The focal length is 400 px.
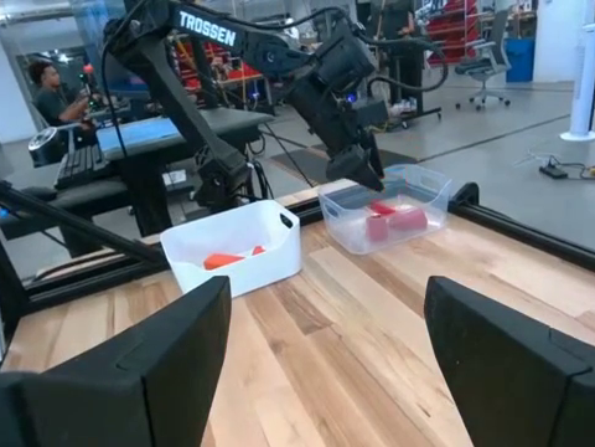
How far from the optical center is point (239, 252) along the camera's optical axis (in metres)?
0.687

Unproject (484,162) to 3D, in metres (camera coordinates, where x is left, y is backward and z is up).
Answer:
(-1.594, -3.449, 0.524)

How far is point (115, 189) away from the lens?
40.13 inches

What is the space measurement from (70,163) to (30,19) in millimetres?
4125

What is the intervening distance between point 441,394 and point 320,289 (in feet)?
0.748

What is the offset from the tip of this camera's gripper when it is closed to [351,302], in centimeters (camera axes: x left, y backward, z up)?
(-6.2, -42.2, -8.5)

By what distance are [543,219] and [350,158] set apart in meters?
2.320

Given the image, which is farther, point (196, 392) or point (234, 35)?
point (234, 35)

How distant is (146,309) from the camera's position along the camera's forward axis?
1.931 feet

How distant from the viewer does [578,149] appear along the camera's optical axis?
11.045 feet

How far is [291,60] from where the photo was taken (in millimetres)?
558

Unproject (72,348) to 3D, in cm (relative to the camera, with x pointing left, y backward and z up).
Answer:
(30.2, -52.7, -16.7)

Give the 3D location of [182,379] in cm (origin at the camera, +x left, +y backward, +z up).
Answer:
(2.1, -7.2, -2.8)

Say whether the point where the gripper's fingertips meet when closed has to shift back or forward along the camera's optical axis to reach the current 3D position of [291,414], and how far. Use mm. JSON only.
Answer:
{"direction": "forward", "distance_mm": 273}

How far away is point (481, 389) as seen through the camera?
80 millimetres

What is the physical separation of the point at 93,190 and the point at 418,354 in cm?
90.0

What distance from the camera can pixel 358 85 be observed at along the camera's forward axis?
0.570m

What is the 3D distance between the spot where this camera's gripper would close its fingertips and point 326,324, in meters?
0.404

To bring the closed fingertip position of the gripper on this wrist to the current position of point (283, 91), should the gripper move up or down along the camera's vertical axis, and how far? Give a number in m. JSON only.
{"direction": "up", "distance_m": 0.209}

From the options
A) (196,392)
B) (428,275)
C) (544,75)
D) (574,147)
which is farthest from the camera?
(544,75)

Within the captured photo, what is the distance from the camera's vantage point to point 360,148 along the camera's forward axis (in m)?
0.575

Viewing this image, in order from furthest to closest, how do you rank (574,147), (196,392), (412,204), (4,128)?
(4,128) → (574,147) → (412,204) → (196,392)

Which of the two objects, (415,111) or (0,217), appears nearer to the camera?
(0,217)

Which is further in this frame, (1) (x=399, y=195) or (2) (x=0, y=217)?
(2) (x=0, y=217)

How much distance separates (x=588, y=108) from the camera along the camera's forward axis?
3.512 meters

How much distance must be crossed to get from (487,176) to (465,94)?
3.107m

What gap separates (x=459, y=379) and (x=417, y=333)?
39.5 centimetres
